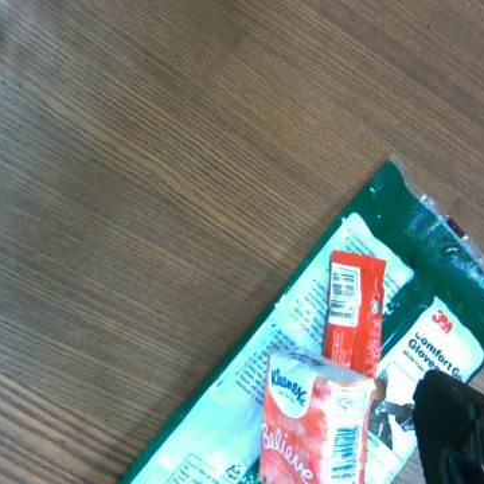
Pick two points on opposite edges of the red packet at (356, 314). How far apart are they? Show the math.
Real span ≈ 2.8 cm
Endpoints: (329, 312), (381, 316)
Span in the image = √((381 − 329)² + (316 − 312)²) = 52 px
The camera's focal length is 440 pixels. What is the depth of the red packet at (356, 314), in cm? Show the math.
Depth = focal length × real span ÷ span in the image = 440 × 2.8 ÷ 52 = 23.7 cm
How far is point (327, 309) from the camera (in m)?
0.23
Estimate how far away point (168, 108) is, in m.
0.23
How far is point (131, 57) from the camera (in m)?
0.23
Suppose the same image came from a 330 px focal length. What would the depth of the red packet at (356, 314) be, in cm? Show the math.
Depth = focal length × real span ÷ span in the image = 330 × 2.8 ÷ 52 = 17.8 cm
